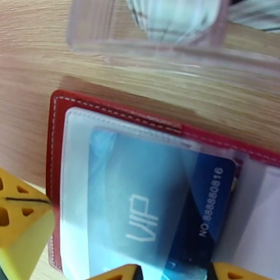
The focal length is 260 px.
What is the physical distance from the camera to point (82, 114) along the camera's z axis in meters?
0.10

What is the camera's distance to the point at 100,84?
0.337ft

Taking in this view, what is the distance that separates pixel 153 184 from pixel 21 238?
0.05 meters

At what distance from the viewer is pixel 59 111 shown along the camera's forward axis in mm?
105

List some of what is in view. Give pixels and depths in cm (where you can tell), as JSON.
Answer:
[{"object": "clear plastic rack", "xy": [101, 34]}, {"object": "dark red card holder", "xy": [60, 137], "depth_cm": 10.6}, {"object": "blue vip card", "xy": [163, 199], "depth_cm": 8.9}]

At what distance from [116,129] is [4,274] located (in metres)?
0.07

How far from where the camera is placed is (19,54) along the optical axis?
0.388 feet

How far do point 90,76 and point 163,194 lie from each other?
5.6 cm

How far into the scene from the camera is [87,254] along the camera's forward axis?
0.11 metres

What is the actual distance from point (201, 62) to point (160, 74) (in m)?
0.02

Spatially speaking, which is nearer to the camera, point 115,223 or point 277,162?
point 277,162

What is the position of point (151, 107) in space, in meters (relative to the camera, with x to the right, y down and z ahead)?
(0.004, -0.012, 0.096)

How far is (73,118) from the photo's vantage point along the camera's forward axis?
0.10 metres

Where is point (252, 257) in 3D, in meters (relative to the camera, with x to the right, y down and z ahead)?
(0.041, 0.044, 0.082)

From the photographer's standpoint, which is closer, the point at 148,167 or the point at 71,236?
the point at 148,167

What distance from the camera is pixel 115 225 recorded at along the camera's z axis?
0.10 m

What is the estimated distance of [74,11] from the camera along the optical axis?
0.10m

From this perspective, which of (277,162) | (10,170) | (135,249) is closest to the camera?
(277,162)
